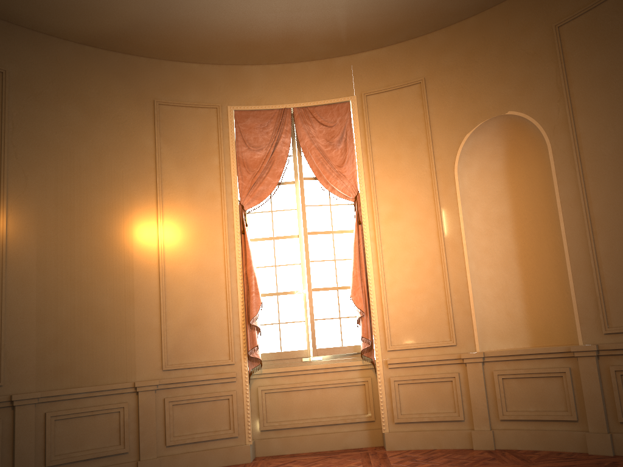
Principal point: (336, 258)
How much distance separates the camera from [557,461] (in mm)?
4303

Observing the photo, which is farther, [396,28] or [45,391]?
[396,28]

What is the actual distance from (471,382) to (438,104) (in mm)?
2834

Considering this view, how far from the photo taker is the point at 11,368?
14.8ft

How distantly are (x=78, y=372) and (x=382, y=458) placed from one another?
2.88 m

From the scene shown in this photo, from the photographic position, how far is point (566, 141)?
4.81 meters

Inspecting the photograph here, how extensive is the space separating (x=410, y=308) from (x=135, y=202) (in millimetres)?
2974

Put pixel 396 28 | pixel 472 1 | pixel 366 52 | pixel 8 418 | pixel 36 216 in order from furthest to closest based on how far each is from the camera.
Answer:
pixel 366 52
pixel 396 28
pixel 472 1
pixel 36 216
pixel 8 418

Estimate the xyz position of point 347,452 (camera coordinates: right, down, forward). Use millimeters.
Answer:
(107, 1950, 5412)

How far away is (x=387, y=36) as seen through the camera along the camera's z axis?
18.9 feet

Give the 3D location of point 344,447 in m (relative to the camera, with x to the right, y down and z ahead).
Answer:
(0.09, 1.96, 5.59)

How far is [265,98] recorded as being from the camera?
603 cm

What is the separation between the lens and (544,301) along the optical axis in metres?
5.30

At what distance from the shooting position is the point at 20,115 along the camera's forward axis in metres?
4.92

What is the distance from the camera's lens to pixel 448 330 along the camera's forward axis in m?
5.32

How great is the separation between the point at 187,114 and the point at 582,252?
4.18m

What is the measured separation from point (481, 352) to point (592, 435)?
114cm

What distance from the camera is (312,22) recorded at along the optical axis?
539cm

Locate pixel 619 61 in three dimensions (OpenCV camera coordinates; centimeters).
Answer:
(234, -163, 446)

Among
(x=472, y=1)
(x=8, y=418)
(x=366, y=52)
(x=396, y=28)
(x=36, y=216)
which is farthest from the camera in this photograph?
(x=366, y=52)

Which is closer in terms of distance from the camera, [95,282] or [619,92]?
[619,92]

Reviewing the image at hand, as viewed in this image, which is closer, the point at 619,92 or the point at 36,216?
the point at 619,92

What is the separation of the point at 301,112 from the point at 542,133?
2.57 metres
